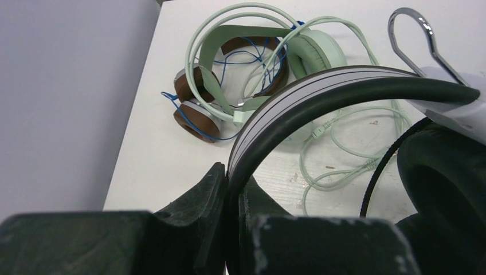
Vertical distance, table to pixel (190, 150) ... 0.0 cm
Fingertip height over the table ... 24.0 cm
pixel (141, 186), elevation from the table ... 0.0 cm
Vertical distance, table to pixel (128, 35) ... 3.5 cm
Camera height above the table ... 37.9 cm
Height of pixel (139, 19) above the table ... 2.0 cm
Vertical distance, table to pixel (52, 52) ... 15.5 cm
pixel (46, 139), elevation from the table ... 11.6 cm
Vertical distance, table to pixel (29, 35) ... 19.0 cm
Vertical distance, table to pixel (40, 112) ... 13.8 cm
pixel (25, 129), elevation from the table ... 14.8 cm
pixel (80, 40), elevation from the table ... 12.1 cm
